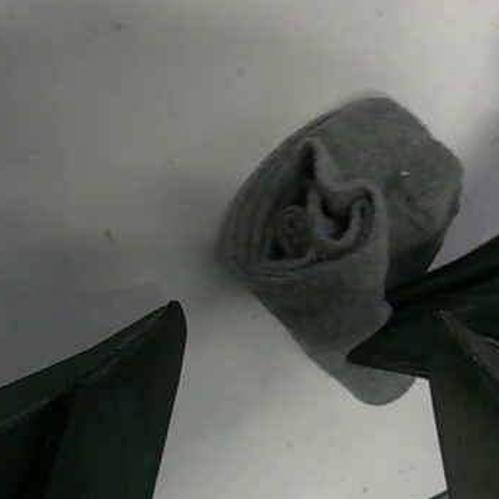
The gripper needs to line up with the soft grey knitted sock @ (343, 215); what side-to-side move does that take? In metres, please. Right: 0.011 m.
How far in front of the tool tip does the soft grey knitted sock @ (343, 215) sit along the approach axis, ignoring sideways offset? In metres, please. 0.035 m.
